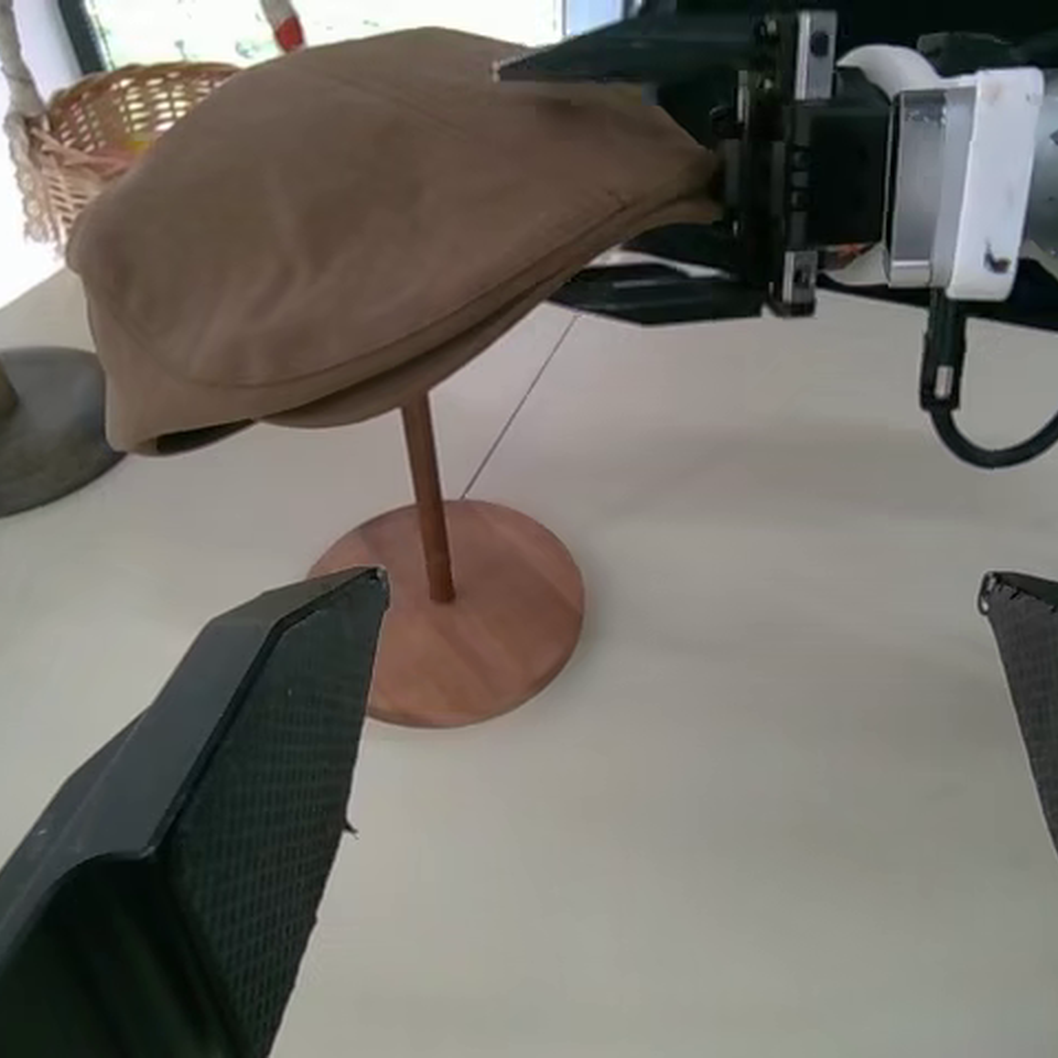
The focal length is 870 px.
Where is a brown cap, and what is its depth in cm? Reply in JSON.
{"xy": [375, 210], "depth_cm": 24.6}
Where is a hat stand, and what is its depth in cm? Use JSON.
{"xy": [446, 629], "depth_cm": 40.1}
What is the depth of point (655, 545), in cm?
46.3
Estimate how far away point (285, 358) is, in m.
0.237
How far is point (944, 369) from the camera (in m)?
0.239
